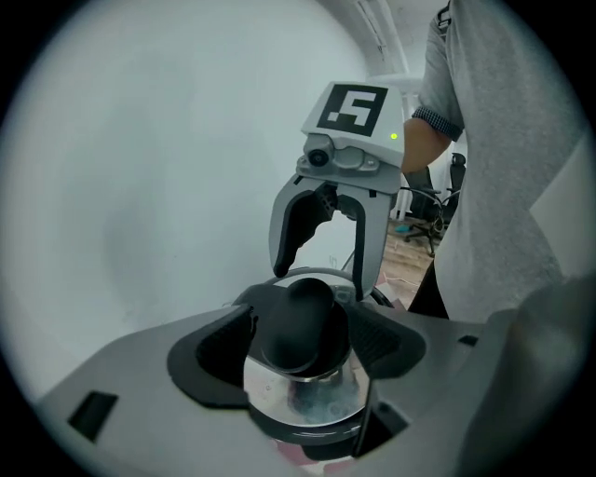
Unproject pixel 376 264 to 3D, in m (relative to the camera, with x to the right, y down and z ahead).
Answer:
(0.070, 0.025, 0.114)

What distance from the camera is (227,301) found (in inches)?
18.13

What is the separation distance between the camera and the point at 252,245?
1.678ft

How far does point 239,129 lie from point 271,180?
0.211 metres

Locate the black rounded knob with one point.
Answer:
[296, 321]

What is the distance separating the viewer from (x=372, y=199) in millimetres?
122

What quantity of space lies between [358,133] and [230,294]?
0.565m

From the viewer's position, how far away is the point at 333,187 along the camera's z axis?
0.143 m

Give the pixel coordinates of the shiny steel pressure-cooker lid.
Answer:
[312,403]

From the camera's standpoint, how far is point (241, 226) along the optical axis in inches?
18.09

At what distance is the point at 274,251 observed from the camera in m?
0.140

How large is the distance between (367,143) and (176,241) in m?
0.450

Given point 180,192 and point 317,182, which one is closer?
point 317,182

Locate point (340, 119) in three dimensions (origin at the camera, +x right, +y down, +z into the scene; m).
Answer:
(0.041, -0.112, 0.109)

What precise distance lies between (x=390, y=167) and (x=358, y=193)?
4.4cm

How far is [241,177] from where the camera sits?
417mm

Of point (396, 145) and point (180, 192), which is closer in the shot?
point (396, 145)

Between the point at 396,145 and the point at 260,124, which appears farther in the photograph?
the point at 260,124

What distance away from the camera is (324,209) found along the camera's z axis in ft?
0.519
